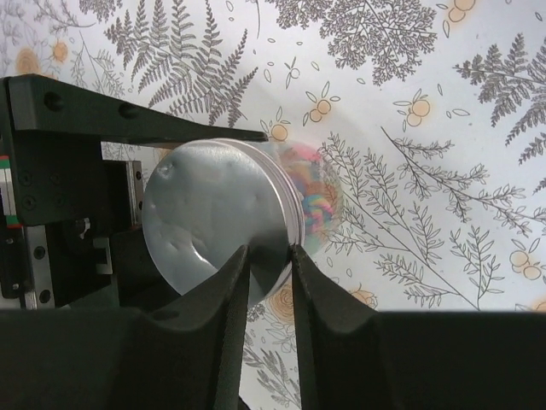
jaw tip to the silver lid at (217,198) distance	34 mm
